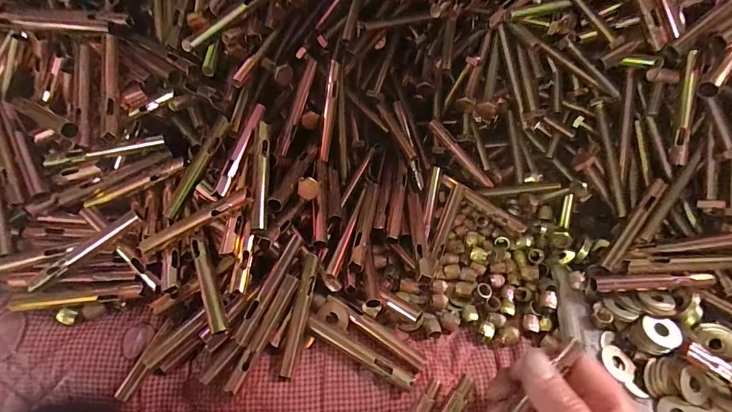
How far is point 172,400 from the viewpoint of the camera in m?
0.28

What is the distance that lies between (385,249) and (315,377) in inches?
4.50

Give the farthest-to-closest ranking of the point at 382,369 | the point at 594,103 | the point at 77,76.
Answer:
the point at 594,103, the point at 77,76, the point at 382,369

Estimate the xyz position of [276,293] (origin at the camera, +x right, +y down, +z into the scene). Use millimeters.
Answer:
(-64, 62, 284)

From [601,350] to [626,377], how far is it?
0.02 metres

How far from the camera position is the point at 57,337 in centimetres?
27.6

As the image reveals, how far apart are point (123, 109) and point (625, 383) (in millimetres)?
410

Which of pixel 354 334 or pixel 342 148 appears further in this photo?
pixel 342 148

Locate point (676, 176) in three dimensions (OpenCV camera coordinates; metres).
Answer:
(0.245, -0.024, 0.316)

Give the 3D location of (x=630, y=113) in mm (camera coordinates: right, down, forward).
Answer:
(217, -76, 330)

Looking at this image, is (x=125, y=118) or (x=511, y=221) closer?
(x=125, y=118)

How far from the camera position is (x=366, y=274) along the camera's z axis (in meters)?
0.30

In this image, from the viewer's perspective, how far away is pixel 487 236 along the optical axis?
1.162ft

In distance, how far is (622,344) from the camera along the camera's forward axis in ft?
0.95

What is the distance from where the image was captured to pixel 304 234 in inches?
12.89

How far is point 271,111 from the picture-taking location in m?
0.36

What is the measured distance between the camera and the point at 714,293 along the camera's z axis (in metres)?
0.30

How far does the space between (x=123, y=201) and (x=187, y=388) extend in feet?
0.49

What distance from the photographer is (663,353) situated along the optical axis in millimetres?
278

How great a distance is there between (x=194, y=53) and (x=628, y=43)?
335 millimetres

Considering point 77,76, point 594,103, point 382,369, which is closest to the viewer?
point 382,369

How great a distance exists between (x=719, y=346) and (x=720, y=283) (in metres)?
0.05

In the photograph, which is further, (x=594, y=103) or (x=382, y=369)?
(x=594, y=103)
